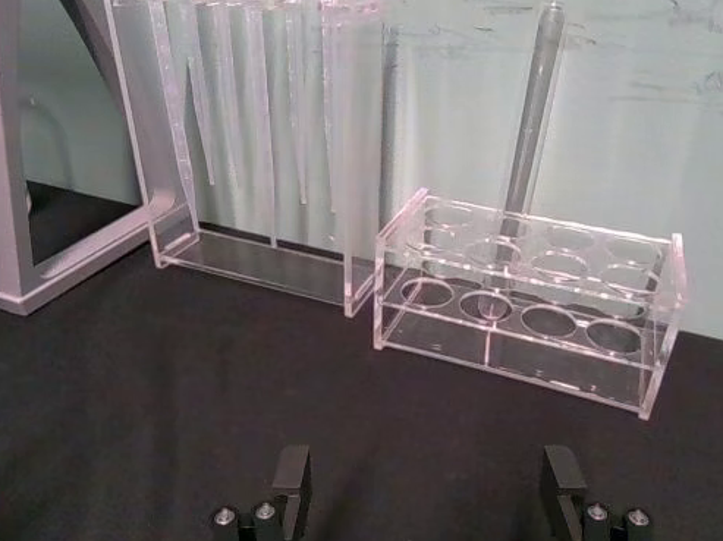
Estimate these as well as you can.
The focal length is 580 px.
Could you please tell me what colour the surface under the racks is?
The surface under the racks is black.
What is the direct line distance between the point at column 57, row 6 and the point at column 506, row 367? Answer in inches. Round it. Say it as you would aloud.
Sixteen inches
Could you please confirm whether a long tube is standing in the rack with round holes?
Yes, a long tube is standing in that rack.
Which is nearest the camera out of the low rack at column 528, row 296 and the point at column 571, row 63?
The point at column 571, row 63
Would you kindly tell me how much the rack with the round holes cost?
Sorry, I can't tell its price.
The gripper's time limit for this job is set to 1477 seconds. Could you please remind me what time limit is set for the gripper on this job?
The time limit is set to 1477 seconds.
